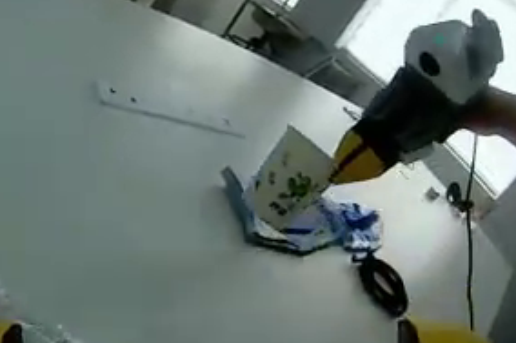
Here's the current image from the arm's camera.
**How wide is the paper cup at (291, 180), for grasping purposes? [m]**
0.058

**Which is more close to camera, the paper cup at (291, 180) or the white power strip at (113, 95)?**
paper cup

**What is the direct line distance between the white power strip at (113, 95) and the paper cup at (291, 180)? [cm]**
31.3

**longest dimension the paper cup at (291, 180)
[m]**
0.084

